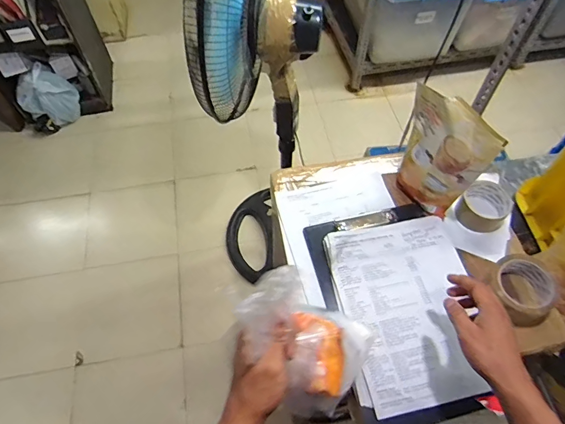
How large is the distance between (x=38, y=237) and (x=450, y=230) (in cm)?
177.5

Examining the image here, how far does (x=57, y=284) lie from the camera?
5.394 ft

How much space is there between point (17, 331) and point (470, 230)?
1.645 meters

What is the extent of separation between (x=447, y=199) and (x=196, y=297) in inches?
45.35

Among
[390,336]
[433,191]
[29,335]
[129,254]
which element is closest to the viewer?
[390,336]

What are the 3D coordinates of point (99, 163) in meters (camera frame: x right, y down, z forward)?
(-0.924, -0.247, 1.983)

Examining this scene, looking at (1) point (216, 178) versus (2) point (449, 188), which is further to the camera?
(1) point (216, 178)

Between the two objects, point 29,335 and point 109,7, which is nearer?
point 29,335

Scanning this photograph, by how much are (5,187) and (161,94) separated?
0.928 m

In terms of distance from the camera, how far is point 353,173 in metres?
0.795

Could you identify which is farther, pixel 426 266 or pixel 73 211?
pixel 73 211

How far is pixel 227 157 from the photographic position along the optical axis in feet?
6.901

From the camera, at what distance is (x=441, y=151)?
0.649 m

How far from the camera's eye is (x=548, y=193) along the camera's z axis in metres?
0.837

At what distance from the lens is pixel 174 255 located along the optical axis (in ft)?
5.708

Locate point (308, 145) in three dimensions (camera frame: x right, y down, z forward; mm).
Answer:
(137, -354, 2086)

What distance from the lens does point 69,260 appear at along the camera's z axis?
1704 mm

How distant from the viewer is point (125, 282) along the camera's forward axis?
5.505 ft

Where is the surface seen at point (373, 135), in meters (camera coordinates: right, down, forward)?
(0.503, -0.420, 2.173)

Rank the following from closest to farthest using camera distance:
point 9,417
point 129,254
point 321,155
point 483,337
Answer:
point 483,337
point 9,417
point 129,254
point 321,155

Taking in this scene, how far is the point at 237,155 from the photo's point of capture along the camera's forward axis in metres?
2.074

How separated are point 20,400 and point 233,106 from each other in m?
1.336

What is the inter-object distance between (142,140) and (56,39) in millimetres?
581
